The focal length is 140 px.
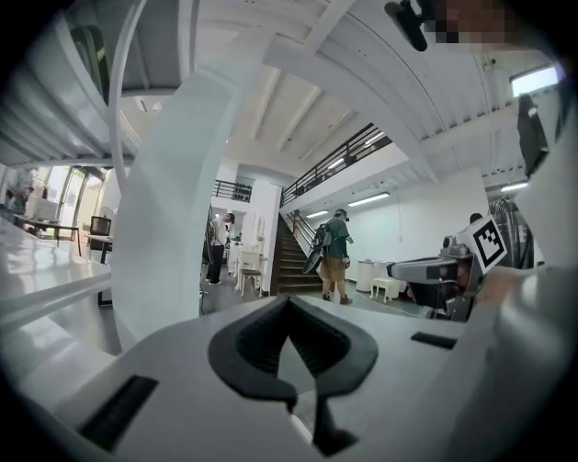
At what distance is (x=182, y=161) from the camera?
0.28 m

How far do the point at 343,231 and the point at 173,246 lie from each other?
2174 millimetres

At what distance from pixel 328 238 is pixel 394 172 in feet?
5.80

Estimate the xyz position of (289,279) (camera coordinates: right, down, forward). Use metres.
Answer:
(0.020, 1.049, 2.880)

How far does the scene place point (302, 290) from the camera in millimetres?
2725

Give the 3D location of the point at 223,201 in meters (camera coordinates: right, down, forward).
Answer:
(-2.734, -1.237, 5.418)

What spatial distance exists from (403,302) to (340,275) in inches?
62.98

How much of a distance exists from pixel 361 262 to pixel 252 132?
6557 millimetres

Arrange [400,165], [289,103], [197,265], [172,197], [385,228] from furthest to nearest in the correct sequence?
[289,103]
[385,228]
[400,165]
[197,265]
[172,197]

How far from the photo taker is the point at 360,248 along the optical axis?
12.342 feet

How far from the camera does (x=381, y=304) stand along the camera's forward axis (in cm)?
209.1

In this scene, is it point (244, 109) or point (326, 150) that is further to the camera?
point (326, 150)

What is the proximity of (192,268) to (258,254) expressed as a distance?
230.6 cm

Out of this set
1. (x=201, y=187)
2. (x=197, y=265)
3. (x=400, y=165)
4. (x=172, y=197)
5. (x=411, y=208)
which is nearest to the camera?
(x=172, y=197)

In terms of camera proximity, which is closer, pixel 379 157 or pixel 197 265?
pixel 197 265

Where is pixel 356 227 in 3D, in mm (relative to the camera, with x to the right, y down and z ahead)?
(2040, -112, 3979)

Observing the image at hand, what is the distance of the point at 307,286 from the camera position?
2.83 metres

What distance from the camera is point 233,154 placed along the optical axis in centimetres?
560.3

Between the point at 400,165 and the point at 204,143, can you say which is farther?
the point at 400,165

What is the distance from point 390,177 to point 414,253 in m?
1.75

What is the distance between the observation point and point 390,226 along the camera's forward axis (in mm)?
3036

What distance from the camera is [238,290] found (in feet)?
7.79

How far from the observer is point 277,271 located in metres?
2.43
